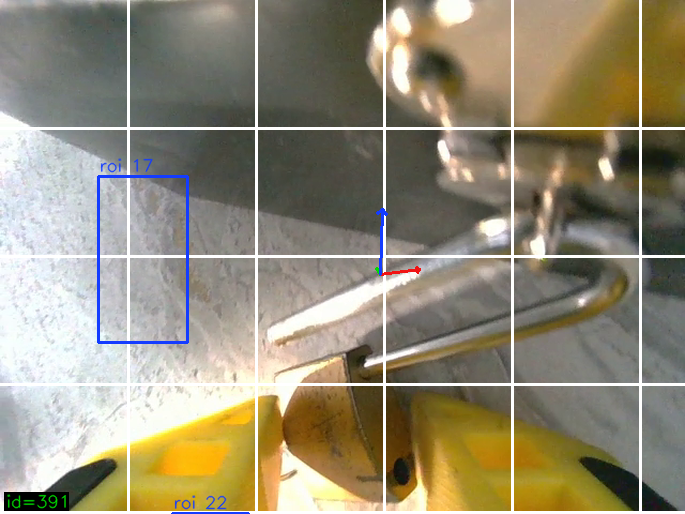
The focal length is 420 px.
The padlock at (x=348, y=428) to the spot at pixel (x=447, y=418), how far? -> Best guess: 1.9 centimeters.
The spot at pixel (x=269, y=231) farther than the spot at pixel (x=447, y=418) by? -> Estimated 4.4 centimeters.
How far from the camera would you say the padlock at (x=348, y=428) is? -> Roughly 8.2 centimeters from the viewpoint.
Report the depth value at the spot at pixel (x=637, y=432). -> Depth: 8.0 centimeters.
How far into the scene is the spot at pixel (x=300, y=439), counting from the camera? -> About 8.9 centimeters from the camera.
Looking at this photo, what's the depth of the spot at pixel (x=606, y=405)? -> Around 8.3 centimeters.
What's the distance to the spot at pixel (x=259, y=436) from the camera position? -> It's about 7.2 centimeters away.
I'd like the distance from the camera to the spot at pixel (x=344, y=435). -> 8.3 centimeters or so.
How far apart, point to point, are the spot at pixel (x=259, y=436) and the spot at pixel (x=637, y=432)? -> That's roughly 7.2 centimeters.
